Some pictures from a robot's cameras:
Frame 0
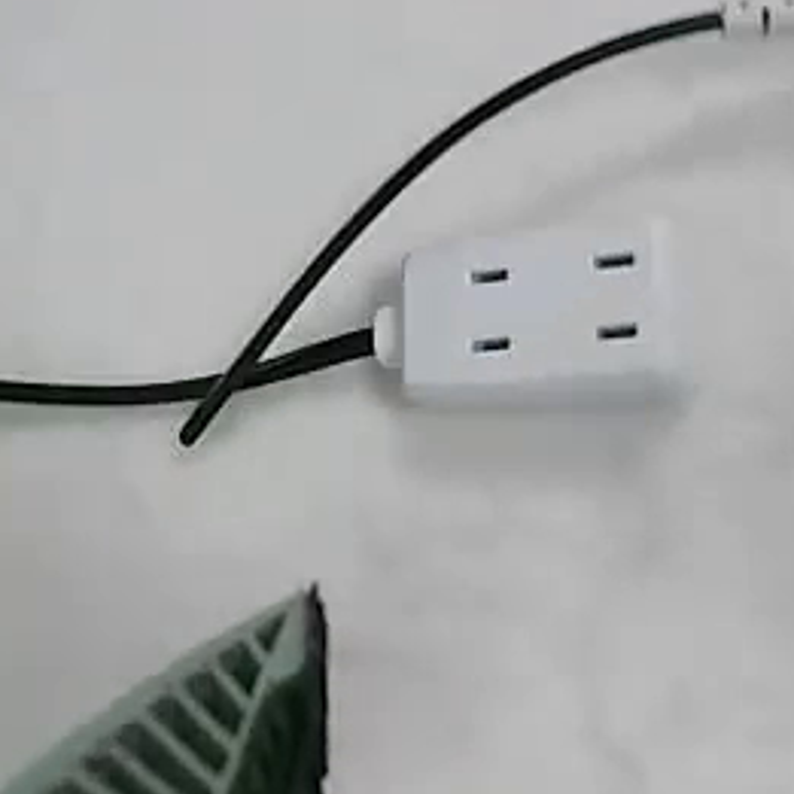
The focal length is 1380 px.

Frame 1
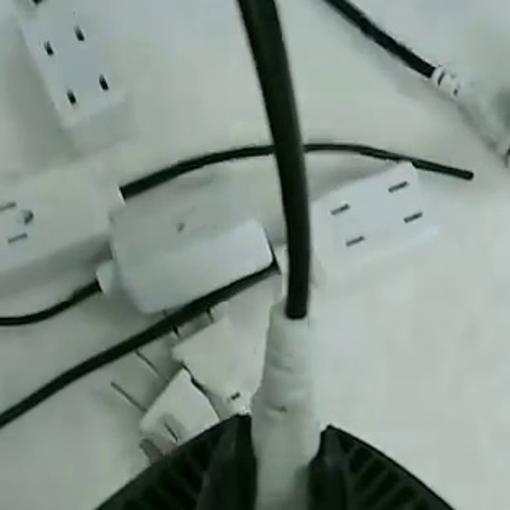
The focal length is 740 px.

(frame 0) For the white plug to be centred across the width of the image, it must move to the left.
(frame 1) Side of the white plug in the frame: left.
